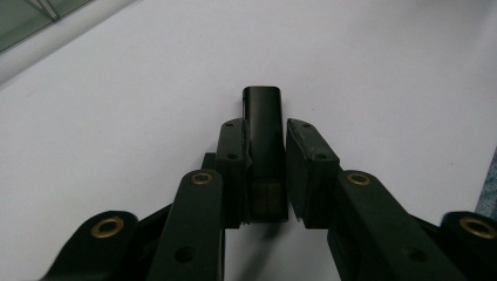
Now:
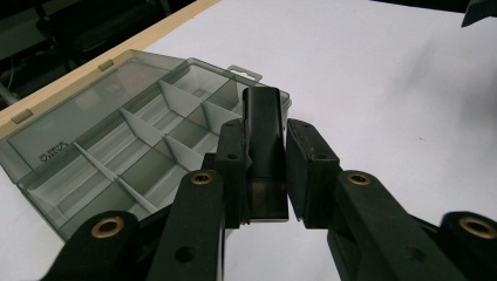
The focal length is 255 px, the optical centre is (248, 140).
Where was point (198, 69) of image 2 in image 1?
out of view
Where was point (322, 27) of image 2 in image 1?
out of view
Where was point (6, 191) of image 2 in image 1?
out of view
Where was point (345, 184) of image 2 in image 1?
on the gripper
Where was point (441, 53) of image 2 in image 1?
out of view
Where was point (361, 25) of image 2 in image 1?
out of view
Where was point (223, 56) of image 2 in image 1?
out of view
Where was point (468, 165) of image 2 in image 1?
[386, 14]
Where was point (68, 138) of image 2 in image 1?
out of view
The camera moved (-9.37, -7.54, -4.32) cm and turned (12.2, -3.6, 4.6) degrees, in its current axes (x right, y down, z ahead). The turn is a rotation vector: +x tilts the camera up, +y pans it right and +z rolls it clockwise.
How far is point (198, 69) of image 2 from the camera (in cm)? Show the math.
Same point in image 1: out of view, so can't triangulate
Depth by eye: about 28.6 cm
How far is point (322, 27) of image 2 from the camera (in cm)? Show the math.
Same point in image 1: out of view, so can't triangulate
Depth by eye: about 38.4 cm
